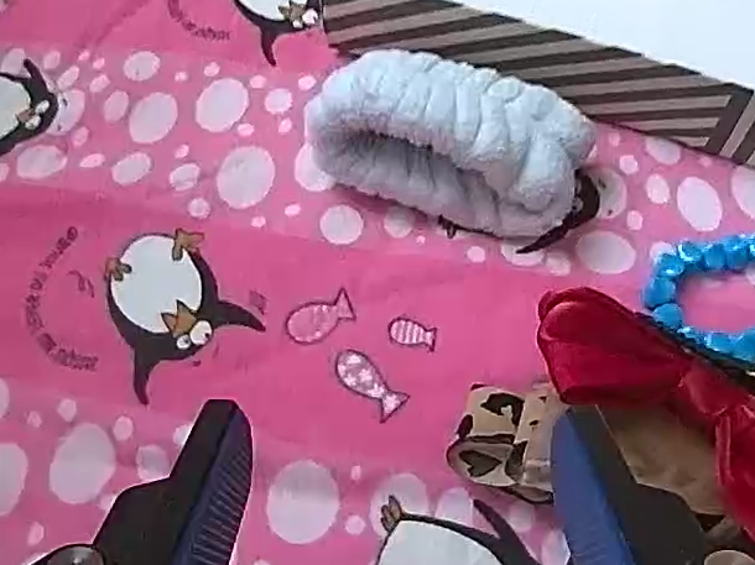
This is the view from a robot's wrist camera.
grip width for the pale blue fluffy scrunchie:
0.047 metres
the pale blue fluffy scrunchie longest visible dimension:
0.079 metres
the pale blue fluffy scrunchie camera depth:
0.214 metres
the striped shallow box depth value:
0.246 metres
